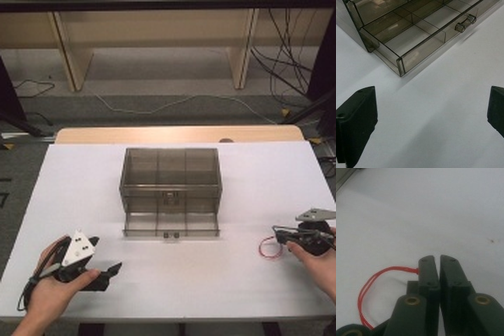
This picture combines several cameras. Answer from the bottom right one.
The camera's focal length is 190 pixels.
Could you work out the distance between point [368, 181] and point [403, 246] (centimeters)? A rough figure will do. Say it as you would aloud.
Nine centimetres
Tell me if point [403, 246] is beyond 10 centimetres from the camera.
Yep
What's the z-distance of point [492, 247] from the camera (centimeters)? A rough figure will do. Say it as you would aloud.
Fourteen centimetres
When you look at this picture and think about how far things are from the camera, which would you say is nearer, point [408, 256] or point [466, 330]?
Point [466, 330]
